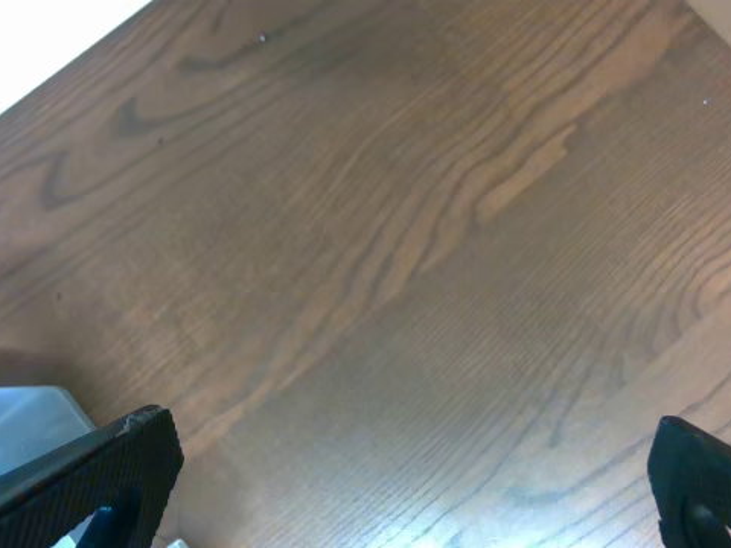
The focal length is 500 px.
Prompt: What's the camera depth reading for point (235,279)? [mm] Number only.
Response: 432

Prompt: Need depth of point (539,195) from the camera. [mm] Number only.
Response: 412

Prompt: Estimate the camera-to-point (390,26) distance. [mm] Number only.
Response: 441

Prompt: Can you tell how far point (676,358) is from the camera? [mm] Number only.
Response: 387

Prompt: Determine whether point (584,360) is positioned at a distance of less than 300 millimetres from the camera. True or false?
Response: false

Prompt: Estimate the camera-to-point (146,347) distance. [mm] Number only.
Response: 434

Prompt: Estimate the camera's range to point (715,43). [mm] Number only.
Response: 410

